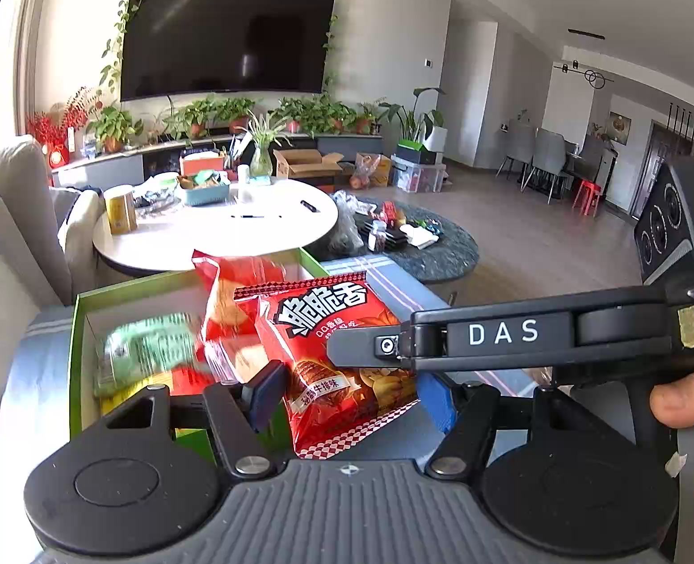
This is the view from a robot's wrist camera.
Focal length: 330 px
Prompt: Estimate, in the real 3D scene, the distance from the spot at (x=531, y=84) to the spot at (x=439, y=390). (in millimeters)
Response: It's about 5464 millimeters.

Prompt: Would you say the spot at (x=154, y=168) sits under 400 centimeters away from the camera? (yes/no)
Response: Yes

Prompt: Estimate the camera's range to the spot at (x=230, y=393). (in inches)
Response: Looks like 3.8 inches.

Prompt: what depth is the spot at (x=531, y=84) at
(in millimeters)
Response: It's roughly 3793 millimeters from the lens.

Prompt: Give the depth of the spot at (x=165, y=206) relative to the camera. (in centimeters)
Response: It's roughly 90.7 centimeters from the lens.

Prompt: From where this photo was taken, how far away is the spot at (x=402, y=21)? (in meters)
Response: About 2.471 meters from the camera.

